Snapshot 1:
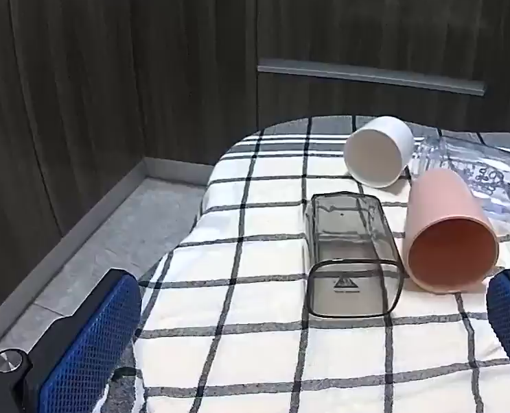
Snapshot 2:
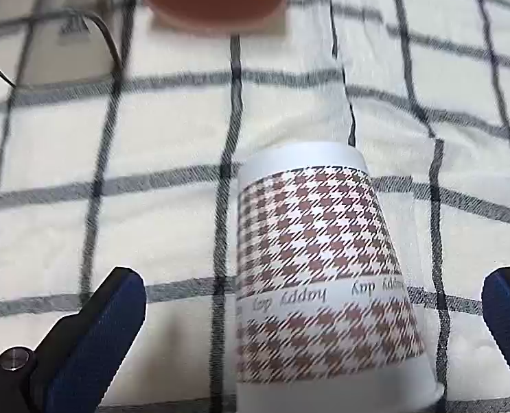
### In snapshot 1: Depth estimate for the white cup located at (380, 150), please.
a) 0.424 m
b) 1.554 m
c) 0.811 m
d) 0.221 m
a

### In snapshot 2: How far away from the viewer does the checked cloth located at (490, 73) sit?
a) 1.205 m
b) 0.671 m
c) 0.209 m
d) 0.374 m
c

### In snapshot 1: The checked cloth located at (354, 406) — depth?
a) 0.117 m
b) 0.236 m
b

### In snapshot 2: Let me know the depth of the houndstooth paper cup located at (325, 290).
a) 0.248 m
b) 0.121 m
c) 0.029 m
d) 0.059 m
b

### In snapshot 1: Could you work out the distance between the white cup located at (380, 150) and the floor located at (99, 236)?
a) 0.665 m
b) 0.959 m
b

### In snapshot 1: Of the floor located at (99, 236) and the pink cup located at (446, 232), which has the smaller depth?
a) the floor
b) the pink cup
b

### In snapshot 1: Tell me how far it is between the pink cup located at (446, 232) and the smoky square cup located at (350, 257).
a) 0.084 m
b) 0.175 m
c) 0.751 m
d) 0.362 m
a

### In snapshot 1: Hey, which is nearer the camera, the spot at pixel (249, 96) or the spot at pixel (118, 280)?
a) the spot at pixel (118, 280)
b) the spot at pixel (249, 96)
a

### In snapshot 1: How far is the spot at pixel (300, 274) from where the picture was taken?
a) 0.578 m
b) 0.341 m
b

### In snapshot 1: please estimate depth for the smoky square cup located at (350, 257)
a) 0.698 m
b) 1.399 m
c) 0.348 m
c

